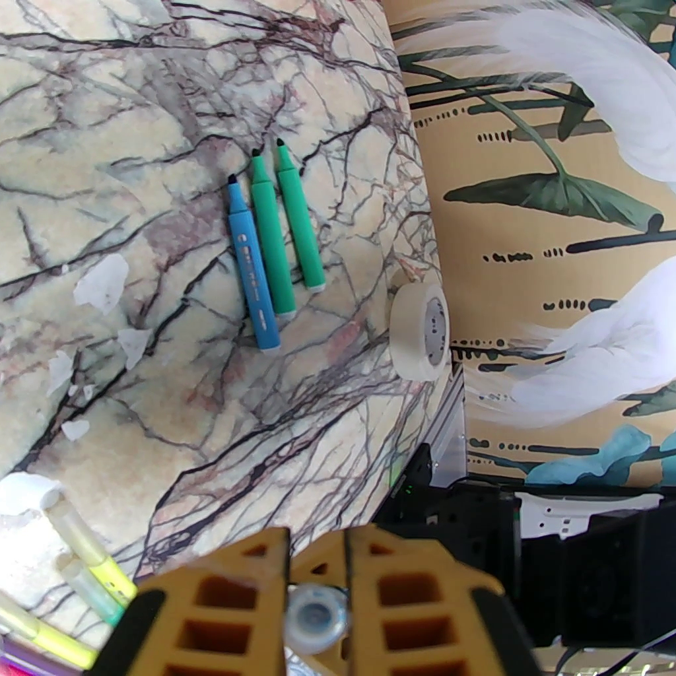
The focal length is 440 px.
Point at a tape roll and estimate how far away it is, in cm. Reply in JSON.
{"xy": [420, 331], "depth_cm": 47.0}
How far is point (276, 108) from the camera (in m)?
0.316
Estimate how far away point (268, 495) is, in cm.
31.1
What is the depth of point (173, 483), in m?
0.238
